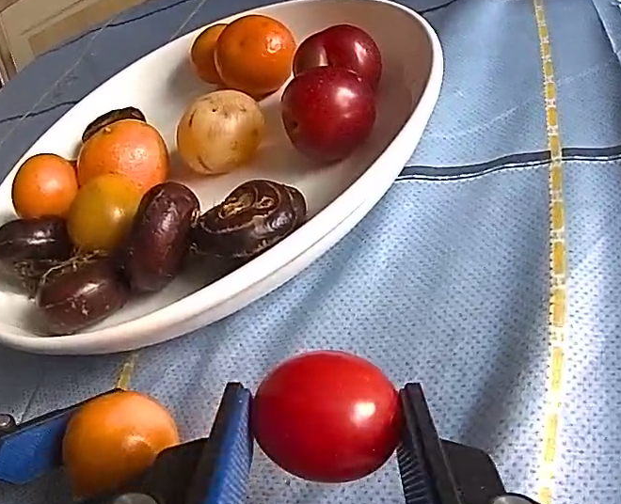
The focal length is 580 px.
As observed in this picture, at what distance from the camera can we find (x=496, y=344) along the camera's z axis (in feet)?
0.543

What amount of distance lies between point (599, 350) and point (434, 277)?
0.063 metres

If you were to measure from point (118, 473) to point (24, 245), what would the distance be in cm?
13.0

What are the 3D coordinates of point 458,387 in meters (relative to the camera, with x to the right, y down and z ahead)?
(0.043, 0.040, 0.161)

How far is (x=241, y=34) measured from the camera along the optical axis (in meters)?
0.295

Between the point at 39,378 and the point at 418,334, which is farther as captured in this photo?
the point at 39,378

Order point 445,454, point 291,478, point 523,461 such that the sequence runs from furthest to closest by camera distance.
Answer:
1. point 291,478
2. point 523,461
3. point 445,454

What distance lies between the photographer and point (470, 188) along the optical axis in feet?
0.707

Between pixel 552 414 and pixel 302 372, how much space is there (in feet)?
0.245

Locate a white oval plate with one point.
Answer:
(307, 187)

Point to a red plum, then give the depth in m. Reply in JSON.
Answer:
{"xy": [327, 418], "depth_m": 0.107}

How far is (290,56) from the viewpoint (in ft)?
0.984

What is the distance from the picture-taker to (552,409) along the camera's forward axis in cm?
14.3

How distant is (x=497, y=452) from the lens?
0.461 feet

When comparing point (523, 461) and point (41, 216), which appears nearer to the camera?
point (523, 461)

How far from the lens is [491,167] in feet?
0.719

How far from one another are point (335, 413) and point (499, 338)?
7.9cm

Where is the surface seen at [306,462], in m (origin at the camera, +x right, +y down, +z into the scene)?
(-0.001, 0.041, 0.109)

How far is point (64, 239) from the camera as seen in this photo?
0.246m
